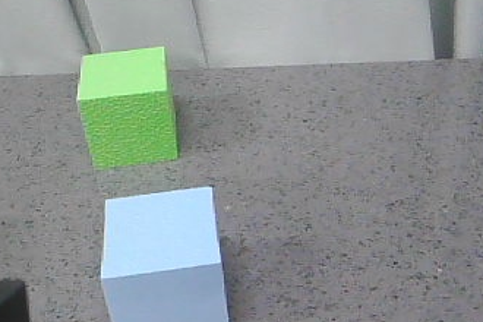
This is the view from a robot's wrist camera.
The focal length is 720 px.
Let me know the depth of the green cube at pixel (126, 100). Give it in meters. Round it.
0.49
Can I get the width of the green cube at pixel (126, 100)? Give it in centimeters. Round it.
6
